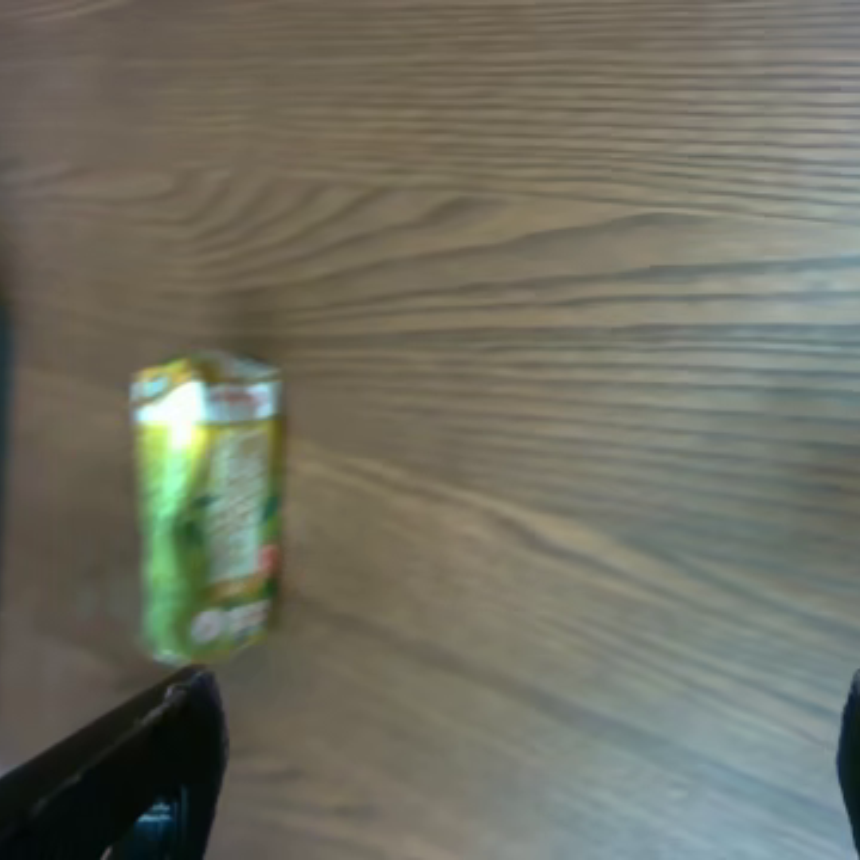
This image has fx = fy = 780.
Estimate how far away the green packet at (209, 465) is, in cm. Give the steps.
Real size: about 13.8 cm
Edge pixels: (204, 354), (220, 657)
Size in the image = sqrt((220 - 204)^2 + (657 - 354)^2) = 303 px
Depth = focal length * real size / size in the image = 780 * 13.8 / 303 = 35.5 cm
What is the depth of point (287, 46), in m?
0.36
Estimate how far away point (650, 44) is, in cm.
27.6
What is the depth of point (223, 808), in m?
0.42
